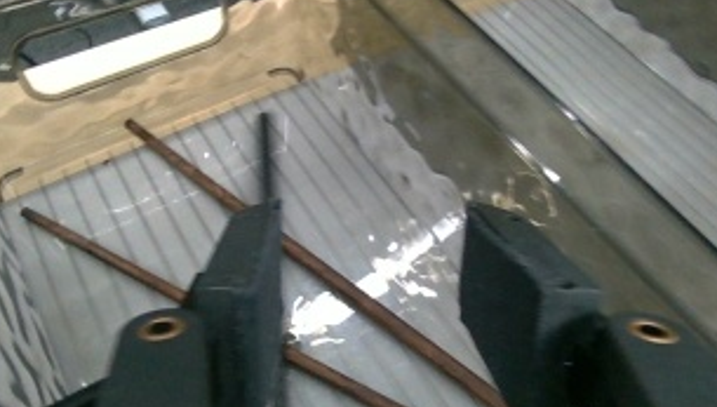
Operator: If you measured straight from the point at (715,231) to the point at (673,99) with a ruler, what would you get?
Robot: Just about 8.1 cm.
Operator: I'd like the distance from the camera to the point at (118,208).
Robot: About 21.0 cm.
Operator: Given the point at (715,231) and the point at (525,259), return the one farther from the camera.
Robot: It would be the point at (715,231).
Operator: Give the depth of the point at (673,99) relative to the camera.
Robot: About 28.3 cm from the camera.
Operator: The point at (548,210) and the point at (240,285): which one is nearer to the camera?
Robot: That's the point at (240,285).
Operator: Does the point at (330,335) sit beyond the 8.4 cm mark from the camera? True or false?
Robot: true
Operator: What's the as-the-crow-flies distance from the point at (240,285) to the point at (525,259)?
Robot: About 4.4 cm apart.
